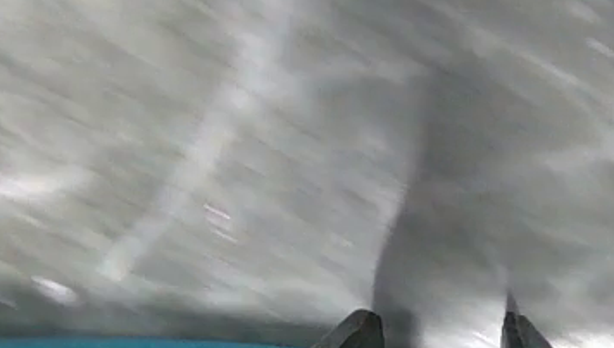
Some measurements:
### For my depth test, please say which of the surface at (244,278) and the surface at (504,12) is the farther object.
the surface at (244,278)

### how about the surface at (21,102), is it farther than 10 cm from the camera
yep

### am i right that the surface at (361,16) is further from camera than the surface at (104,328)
nope

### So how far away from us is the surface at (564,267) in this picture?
13.6 cm

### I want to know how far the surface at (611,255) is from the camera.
13.2 cm

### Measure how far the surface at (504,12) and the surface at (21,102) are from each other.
9.8 cm

